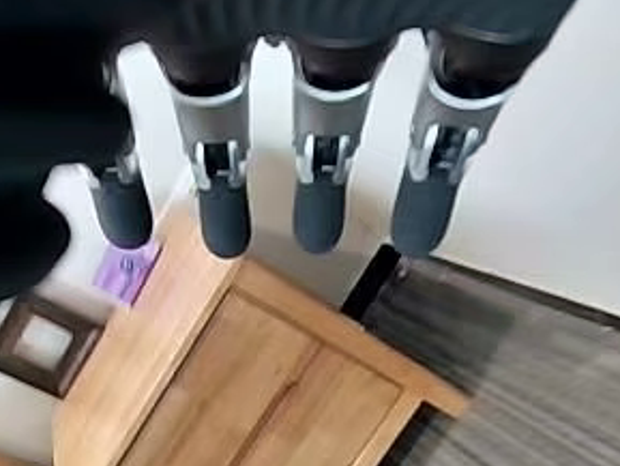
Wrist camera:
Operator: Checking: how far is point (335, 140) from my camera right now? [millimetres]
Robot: Looks like 169 mm.
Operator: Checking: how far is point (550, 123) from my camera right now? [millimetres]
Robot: Looks like 606 mm.
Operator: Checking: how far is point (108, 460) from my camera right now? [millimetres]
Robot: Looks like 739 mm.
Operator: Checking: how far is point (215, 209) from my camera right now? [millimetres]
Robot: Looks like 182 mm.
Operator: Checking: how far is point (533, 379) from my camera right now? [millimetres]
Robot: Looks like 883 mm.
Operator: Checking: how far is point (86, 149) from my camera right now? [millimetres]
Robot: Looks like 71 mm.
